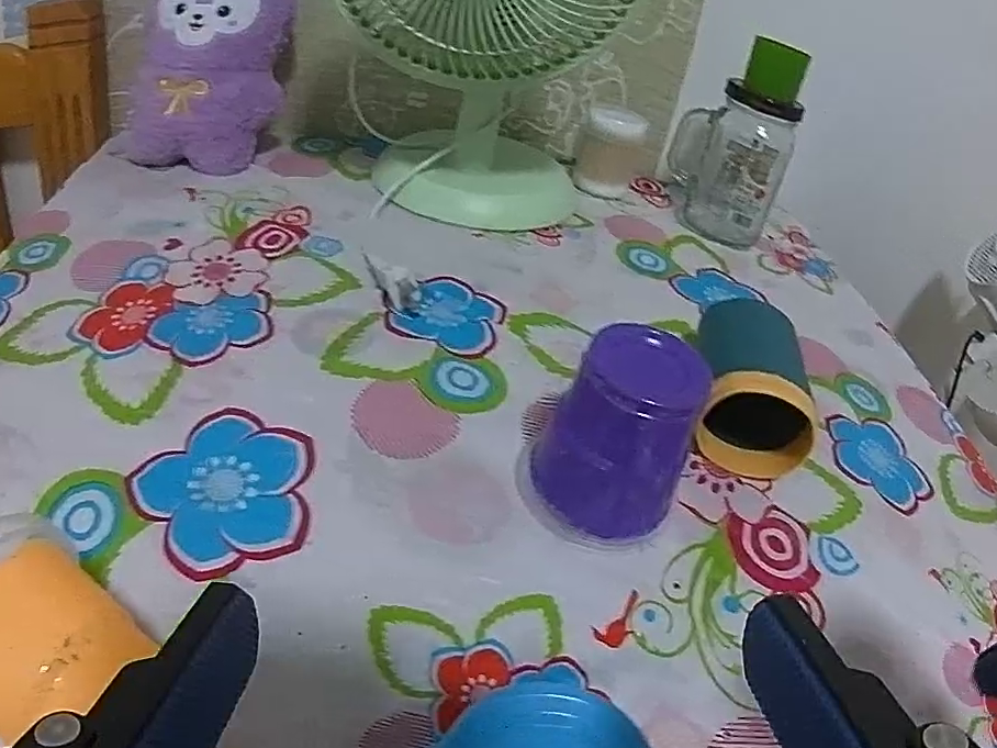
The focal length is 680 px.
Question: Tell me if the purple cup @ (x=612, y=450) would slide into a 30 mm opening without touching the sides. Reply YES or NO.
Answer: NO.

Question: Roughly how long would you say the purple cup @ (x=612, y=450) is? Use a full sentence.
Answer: The true length of the purple cup @ (x=612, y=450), not its pixel size, is 92 mm.

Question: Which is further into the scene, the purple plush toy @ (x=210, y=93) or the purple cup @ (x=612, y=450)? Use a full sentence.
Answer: Of the purple plush toy @ (x=210, y=93) and the purple cup @ (x=612, y=450), the more distant from the viewpoint is the purple plush toy.

